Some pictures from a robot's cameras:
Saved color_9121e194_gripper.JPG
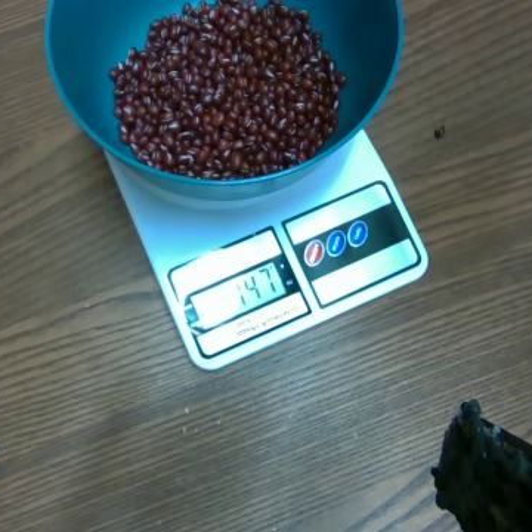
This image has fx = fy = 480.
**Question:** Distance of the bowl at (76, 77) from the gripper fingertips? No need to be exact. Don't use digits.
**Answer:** Twenty centimetres

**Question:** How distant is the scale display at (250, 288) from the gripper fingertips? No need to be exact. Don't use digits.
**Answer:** Nineteen centimetres

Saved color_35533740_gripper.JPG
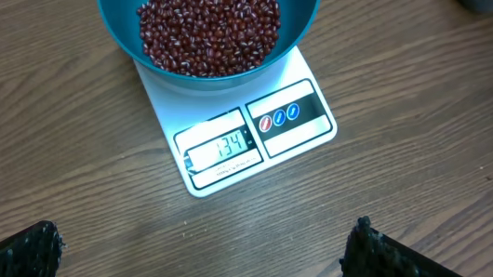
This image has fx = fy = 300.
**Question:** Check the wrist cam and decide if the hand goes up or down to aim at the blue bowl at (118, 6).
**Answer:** Up

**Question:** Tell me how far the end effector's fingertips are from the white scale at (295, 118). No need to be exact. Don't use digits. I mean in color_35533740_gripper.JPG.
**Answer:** Twenty-one centimetres

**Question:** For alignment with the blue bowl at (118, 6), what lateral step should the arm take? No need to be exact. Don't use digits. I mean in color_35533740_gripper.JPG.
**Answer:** Seven centimetres left

